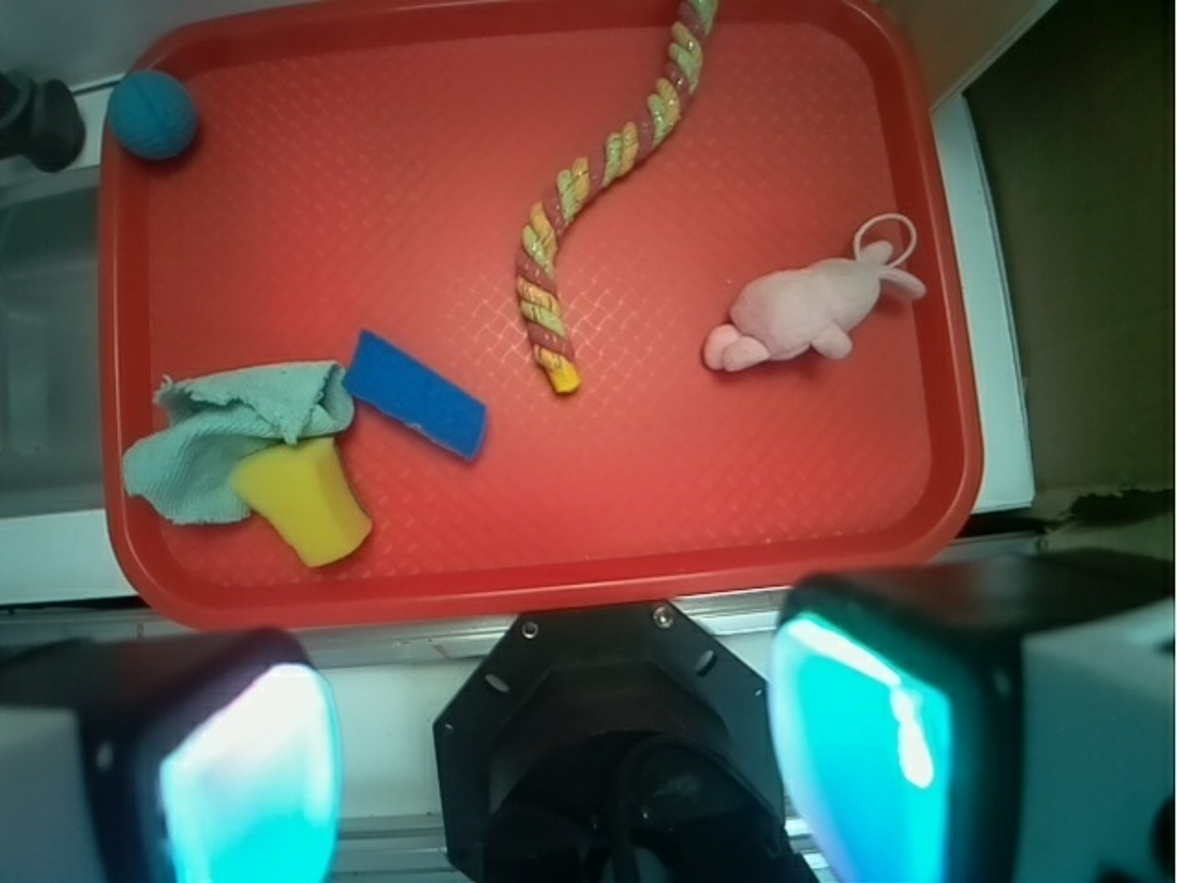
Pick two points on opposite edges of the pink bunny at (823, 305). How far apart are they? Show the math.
Actual size ≈ 11.2 cm
Edges: (709, 367), (897, 267)
Apparent size = √((897 − 709)² + (367 − 267)²) = 213 px
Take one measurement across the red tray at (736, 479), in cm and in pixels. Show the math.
Actual size ≈ 44.5 cm
Edges: (101, 328), (955, 271)
Apparent size = √((955 − 101)² + (328 − 271)²) = 856 px
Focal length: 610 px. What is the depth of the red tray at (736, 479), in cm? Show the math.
Depth = focal length × actual size / apparent size = 610 × 44.5 / 856 = 31.7 cm
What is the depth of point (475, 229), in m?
0.319
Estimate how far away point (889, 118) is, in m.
0.320
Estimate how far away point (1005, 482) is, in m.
0.315
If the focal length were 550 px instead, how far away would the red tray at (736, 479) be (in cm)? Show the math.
Depth = focal length × actual size / apparent size = 550 × 44.5 / 856 = 28.6 cm
